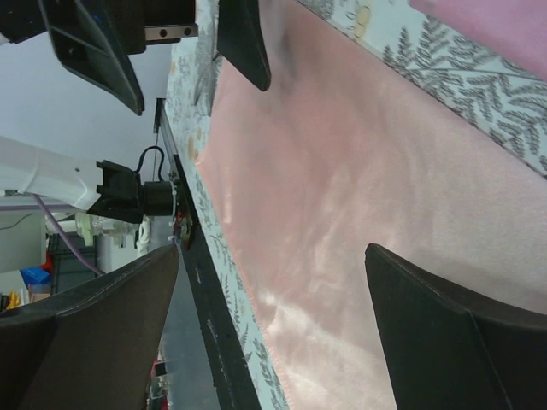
1. What lateral correction lines the TCP up with the cloth at pixel <508, 26> in cm? Roughly is fine. Use signs: + is right.
8
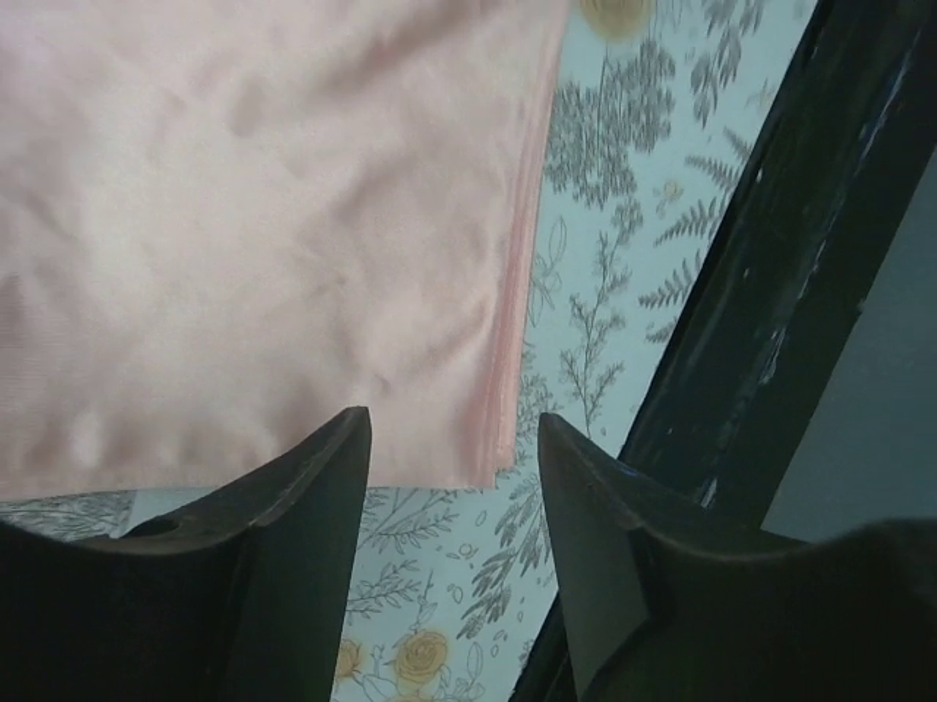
2. What lateral correction lines the TCP up with the cloth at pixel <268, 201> in cm? Roughly is fine. Count right as positive.
-7
